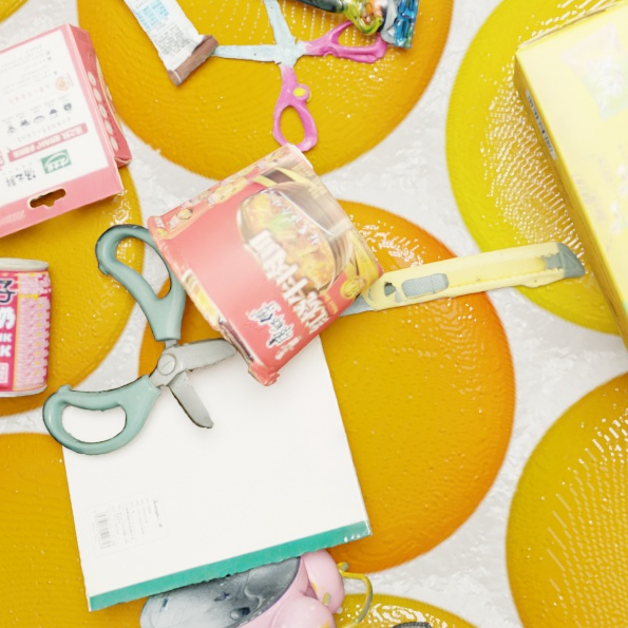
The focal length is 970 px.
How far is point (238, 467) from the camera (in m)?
0.678
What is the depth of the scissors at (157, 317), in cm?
69.2
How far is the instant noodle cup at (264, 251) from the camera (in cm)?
64.1
